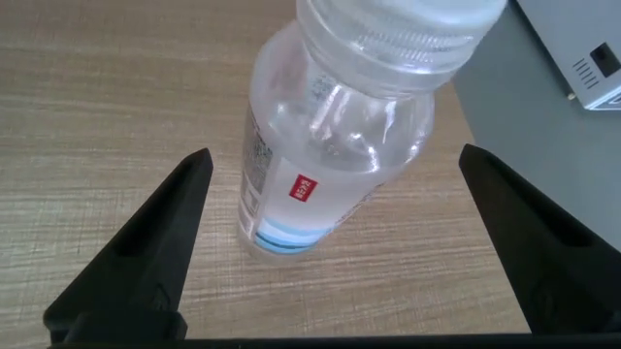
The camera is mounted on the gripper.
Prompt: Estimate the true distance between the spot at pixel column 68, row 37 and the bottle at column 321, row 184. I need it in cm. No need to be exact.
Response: 27

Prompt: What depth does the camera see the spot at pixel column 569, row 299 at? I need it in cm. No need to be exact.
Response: 7

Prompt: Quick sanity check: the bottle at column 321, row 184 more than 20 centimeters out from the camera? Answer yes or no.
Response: No.

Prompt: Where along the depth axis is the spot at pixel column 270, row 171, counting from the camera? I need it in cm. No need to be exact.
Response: 10

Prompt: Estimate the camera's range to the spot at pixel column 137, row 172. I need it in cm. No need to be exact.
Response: 21

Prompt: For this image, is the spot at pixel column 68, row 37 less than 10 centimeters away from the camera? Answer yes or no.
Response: No.

